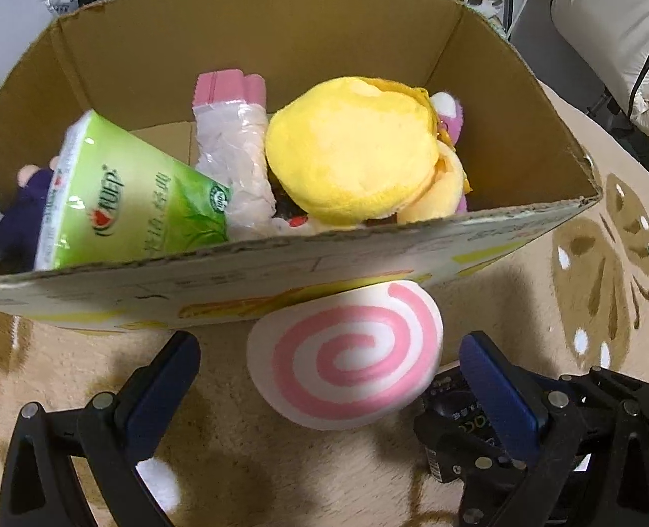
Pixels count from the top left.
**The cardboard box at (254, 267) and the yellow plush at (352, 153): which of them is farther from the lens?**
the yellow plush

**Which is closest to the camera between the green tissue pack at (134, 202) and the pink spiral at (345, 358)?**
the green tissue pack

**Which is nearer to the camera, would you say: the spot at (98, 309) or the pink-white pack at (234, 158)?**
the spot at (98, 309)

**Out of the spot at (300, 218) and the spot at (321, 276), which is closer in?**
the spot at (321, 276)

